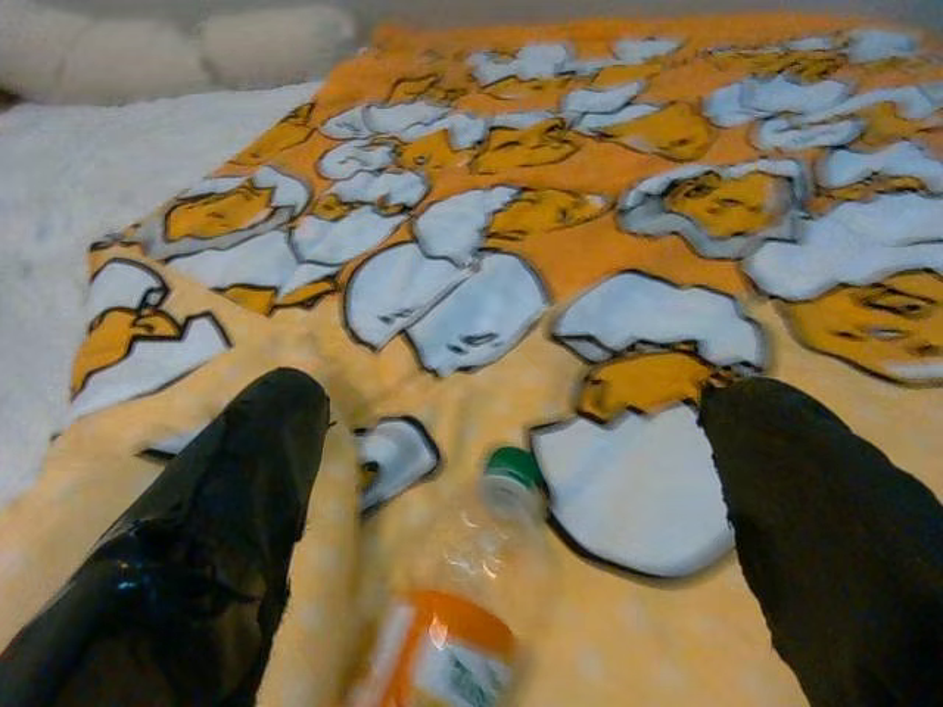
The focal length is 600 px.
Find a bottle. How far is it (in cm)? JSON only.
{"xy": [450, 620], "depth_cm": 20.4}
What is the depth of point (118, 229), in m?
0.617
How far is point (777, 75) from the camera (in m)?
0.738
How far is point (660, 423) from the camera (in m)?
0.314
